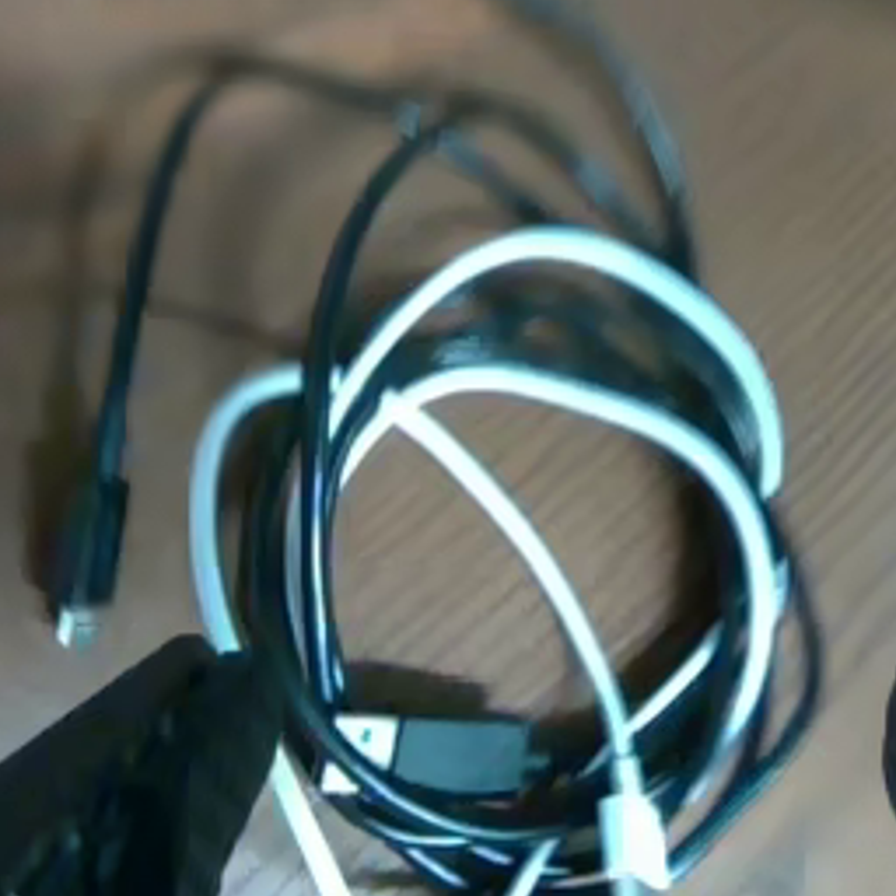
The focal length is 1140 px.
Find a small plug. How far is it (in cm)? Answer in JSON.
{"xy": [85, 558], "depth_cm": 18.5}
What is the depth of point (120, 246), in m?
0.205
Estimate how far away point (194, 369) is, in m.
0.205
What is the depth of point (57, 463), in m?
0.190
